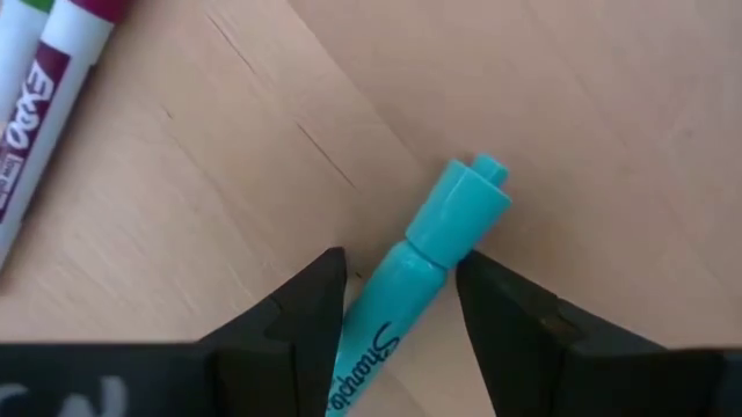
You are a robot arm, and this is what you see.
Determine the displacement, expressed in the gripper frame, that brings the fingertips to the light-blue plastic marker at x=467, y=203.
1.0 cm right, 2.9 cm up, 2.1 cm back
